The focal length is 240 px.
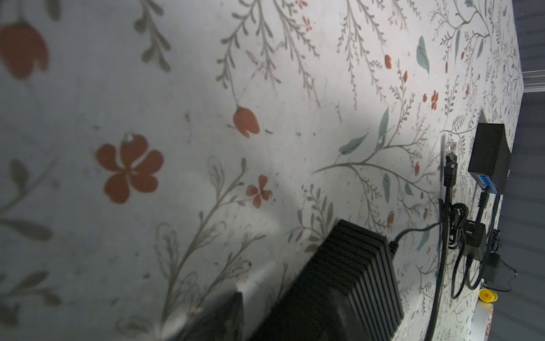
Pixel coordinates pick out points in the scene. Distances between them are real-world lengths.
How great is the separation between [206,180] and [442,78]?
0.765 feet

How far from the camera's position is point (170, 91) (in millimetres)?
72

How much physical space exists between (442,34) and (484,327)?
1.985 ft

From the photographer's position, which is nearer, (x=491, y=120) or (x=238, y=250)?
(x=238, y=250)

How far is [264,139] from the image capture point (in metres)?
0.10

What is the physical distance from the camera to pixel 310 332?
10.0 centimetres

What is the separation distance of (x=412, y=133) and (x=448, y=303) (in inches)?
11.92

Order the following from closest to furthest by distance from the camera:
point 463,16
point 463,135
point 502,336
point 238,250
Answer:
point 238,250, point 463,16, point 463,135, point 502,336

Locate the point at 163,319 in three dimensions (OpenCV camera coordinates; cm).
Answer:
(-3.5, 4.5, 8.1)

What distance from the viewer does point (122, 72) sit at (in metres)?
0.07

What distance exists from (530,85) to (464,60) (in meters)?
0.60

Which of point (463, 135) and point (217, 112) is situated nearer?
point (217, 112)

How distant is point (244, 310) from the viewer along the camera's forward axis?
102mm

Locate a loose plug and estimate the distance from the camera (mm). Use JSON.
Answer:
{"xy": [449, 171], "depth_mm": 245}

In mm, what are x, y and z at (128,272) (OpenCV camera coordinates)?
(-41, 27, 72)

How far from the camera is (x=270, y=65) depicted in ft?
0.30

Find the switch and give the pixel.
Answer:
(342,287)

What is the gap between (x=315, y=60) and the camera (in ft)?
0.35

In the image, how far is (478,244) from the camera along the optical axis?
0.31 metres
